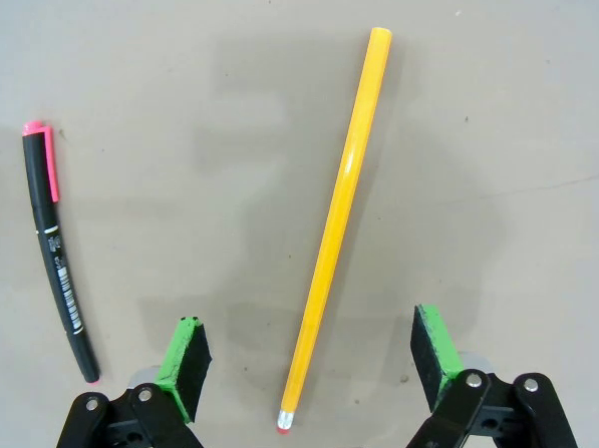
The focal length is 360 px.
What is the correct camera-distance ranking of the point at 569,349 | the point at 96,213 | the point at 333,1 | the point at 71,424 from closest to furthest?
the point at 71,424, the point at 333,1, the point at 96,213, the point at 569,349

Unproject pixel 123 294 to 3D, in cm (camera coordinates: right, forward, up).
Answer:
(-7.9, 14.9, -3.1)

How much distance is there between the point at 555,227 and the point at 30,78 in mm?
247

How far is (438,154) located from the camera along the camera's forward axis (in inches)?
5.18

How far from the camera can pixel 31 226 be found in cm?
14.0

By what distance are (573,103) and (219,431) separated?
0.790 feet

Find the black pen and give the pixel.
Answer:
[57,255]

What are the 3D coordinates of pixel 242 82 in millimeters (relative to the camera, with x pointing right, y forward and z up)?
(-21, 125, 52)

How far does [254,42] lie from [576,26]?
0.475ft

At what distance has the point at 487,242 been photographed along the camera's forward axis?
0.464 feet

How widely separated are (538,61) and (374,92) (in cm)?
7.7

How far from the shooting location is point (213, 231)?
140 mm

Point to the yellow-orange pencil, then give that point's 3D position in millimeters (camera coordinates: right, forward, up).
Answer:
(339,229), at (15, 135, -2)

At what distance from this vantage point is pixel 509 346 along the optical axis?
0.514 ft

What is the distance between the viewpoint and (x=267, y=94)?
0.13m

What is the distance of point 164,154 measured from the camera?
0.13 metres

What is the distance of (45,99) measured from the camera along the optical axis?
4.88 inches

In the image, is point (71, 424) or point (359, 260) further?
point (359, 260)

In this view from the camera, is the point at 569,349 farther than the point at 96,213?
Yes
